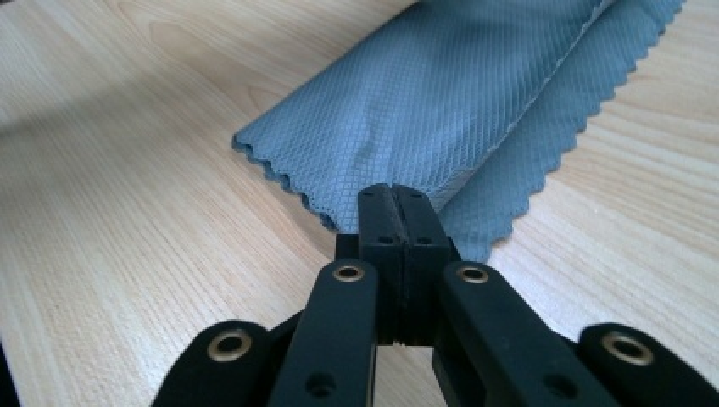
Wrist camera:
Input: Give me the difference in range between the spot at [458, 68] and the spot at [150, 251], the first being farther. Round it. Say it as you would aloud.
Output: four centimetres
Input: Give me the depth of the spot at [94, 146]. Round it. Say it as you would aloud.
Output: nineteen centimetres
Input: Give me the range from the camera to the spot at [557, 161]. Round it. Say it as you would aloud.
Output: fifteen centimetres
